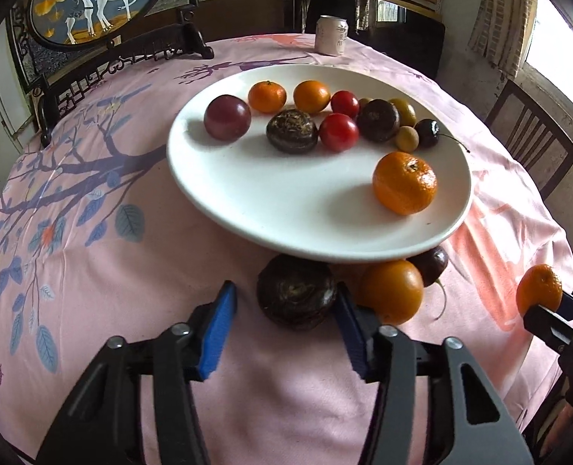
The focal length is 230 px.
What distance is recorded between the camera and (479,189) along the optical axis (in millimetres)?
181

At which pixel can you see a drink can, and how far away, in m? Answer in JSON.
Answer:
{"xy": [331, 35], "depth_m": 0.333}

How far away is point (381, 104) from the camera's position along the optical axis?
0.572 ft

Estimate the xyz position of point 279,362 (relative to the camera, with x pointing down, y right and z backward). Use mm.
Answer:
(68, -3, -107)

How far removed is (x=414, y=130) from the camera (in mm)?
176

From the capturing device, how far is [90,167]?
0.18 meters

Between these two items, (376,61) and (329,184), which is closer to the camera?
(329,184)

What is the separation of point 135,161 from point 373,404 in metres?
0.27

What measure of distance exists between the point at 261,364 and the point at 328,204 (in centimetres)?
10.7

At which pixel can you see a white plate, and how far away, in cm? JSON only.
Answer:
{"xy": [283, 198], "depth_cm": 15.5}

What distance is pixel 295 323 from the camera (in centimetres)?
10.4

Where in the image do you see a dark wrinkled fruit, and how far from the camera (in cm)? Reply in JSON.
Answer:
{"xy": [295, 291], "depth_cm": 10.6}

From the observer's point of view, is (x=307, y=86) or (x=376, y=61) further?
(x=376, y=61)

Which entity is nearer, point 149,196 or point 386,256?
point 386,256

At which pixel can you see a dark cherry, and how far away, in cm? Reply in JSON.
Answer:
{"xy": [430, 265], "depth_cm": 11.4}

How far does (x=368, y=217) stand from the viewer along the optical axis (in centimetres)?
14.9

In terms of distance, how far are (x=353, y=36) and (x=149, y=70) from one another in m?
2.44

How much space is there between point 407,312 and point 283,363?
68 mm

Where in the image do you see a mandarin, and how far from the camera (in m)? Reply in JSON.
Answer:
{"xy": [404, 182], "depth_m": 0.127}

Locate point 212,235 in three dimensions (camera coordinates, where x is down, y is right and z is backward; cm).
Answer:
(0.2, -4.7, -14.4)

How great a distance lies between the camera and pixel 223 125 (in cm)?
16.6

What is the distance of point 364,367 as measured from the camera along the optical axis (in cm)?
6.7
